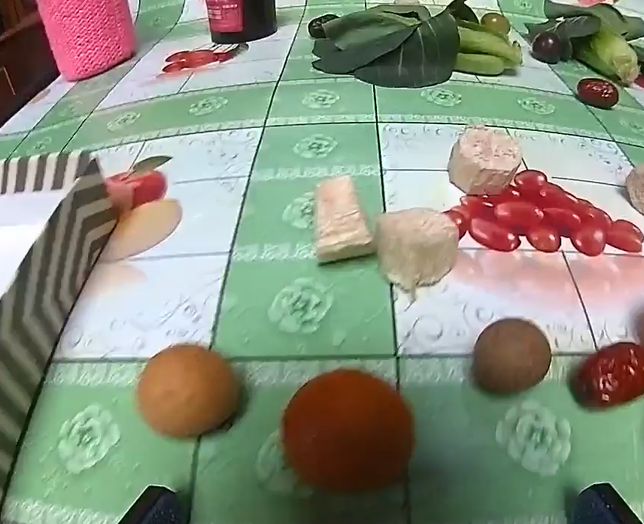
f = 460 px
The spot at pixel (58, 26) sits 31.2 cm from the camera.
The spot at pixel (371, 23) sits 29.0 cm from the camera.
The spot at pixel (554, 313) sits 14.2 cm from the camera.
The spot at pixel (598, 418) sits 11.4 cm from the camera.
The spot at pixel (295, 318) sits 14.9 cm from the camera.
The spot at pixel (38, 80) sits 37.3 cm from the camera.
